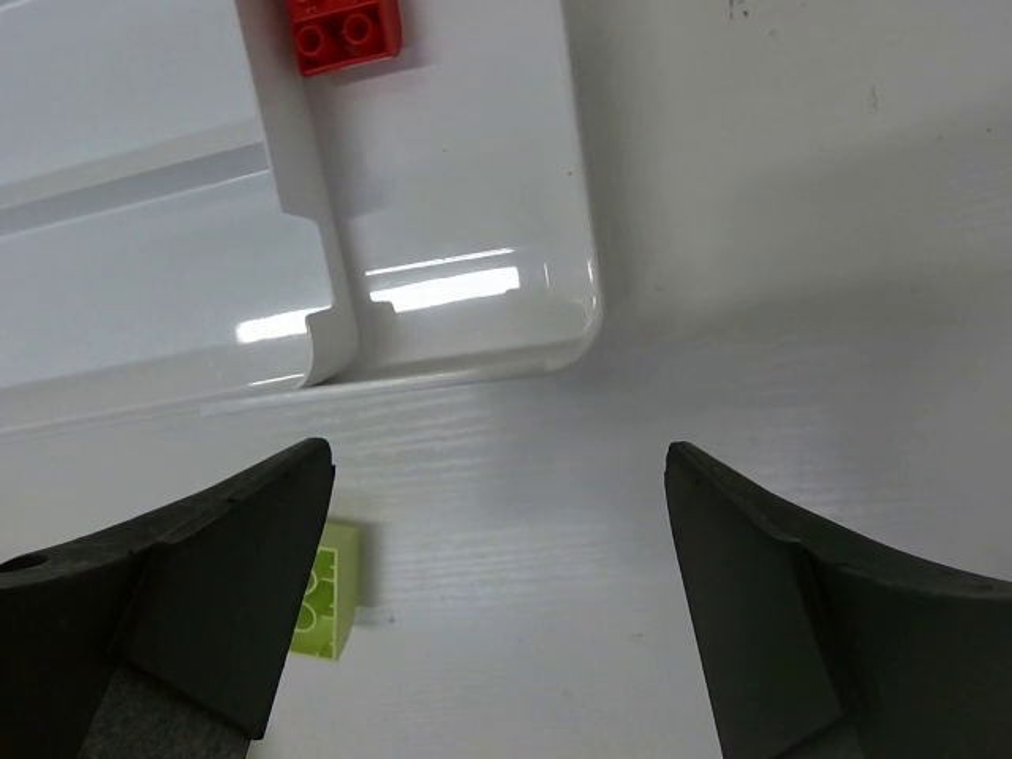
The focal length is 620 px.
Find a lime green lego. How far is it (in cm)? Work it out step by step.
Location: (328, 601)
Opposite edges: (315, 656), (351, 526)
Size in pixels = sqrt((351 - 315)^2 + (656 - 526)^2) = 135 px
True size ≈ 5.1 cm
Distance from the camera = focal length * true size / size in pixels = 620 * 5.1 / 135 = 23.4 cm
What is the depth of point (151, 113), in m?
0.228
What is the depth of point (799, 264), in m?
0.206
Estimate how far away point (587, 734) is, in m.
0.250
